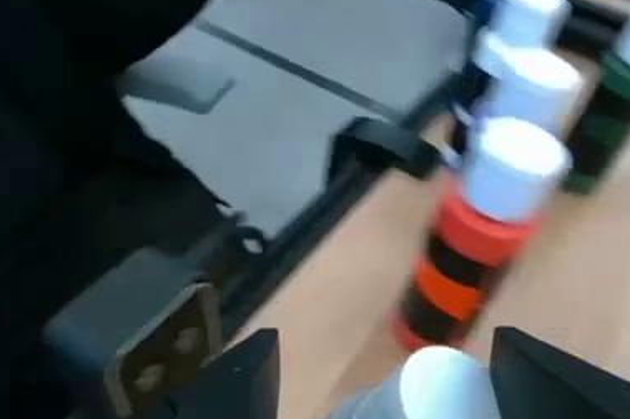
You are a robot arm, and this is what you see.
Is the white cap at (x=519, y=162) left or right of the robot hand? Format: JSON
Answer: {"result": "right"}
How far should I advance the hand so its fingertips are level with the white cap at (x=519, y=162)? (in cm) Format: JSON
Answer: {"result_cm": 6.0}
